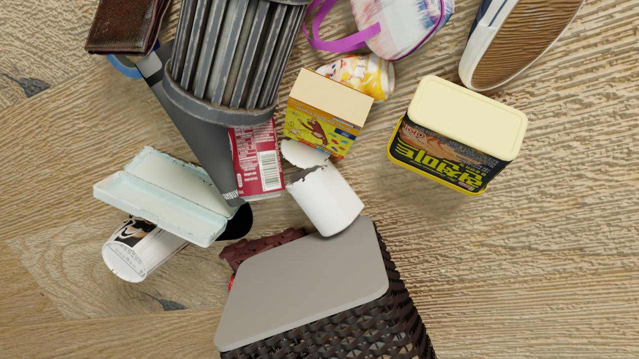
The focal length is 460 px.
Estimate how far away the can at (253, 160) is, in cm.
61.2
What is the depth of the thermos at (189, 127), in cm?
65.3
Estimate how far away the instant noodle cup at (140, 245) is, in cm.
79.6
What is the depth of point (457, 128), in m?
0.495
